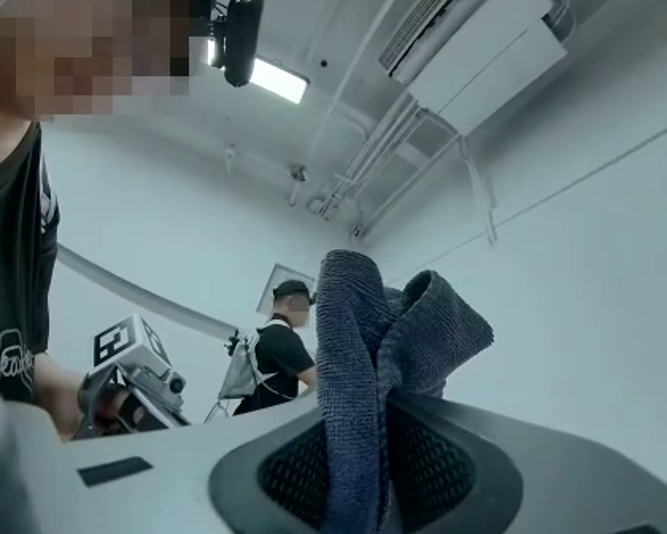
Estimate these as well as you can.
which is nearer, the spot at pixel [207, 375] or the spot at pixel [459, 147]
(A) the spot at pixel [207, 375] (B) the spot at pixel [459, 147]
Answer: B
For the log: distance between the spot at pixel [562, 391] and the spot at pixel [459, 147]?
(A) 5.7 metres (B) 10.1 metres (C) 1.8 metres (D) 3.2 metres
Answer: C
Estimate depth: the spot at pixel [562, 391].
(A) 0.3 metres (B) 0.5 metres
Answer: B
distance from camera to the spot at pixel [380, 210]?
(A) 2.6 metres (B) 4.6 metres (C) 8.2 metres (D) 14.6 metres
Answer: A
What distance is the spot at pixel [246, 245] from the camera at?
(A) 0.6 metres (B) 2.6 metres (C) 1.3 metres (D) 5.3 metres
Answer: B
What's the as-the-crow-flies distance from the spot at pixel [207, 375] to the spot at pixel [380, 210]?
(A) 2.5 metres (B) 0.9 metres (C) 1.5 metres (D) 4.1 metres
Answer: A
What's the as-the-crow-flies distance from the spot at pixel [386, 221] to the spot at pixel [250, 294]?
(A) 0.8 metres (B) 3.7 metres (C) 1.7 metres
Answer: C
